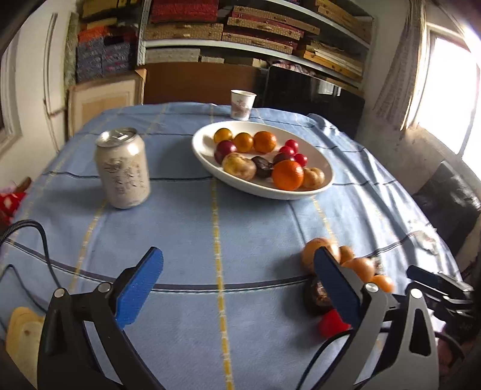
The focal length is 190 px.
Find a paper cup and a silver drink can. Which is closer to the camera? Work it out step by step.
Paper cup: at (242, 105), depth ≈ 48.5 cm
Silver drink can: at (123, 168), depth ≈ 17.2 cm
Depths: 17.2 < 48.5
Closer to the camera: silver drink can
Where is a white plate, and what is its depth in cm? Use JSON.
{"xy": [326, 183], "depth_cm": 27.1}
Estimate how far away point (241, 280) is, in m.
0.17
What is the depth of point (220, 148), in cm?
28.1
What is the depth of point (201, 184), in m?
0.27
